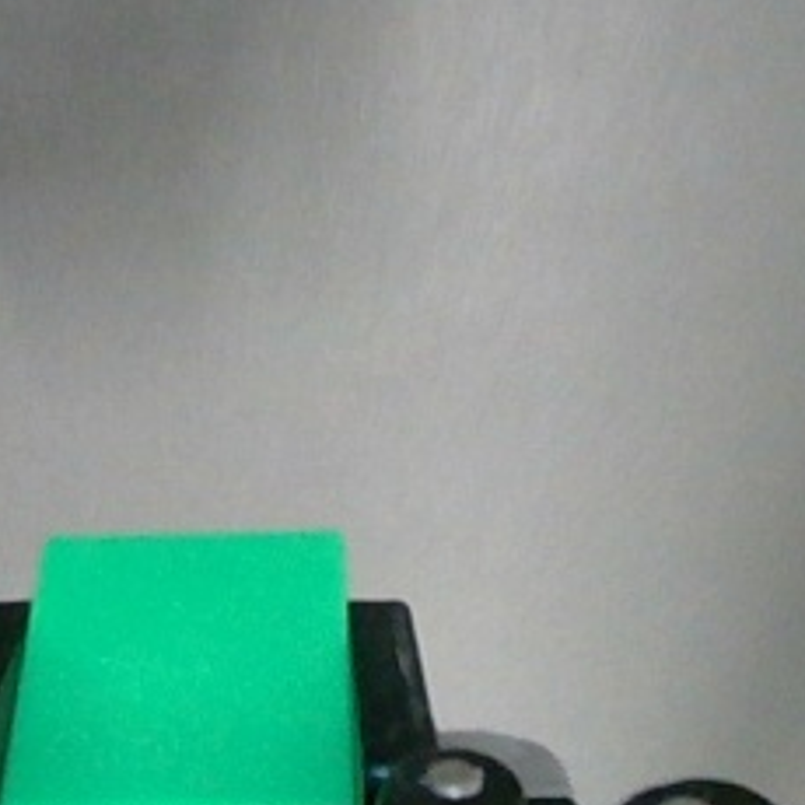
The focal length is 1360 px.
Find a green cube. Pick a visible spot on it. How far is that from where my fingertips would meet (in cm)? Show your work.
Where the fingertips would meet: at (195, 738), depth ≈ 16.4 cm
Green cube: at (183, 747), depth ≈ 13.2 cm
Ahead = object depth - fingertip depth = 13.2 - 16.4 = -3.2 cm
Right of the fingertips ≈ 0.1 cm
Down from the fingertips ≈ -1.1 cm
Total distance = √(ahead² + right² + down²) = √((-3.2)² + 0.1² + (-1.1)²) = 3.4 cm
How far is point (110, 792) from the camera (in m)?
0.128
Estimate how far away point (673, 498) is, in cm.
34.4
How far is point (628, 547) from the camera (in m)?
0.360
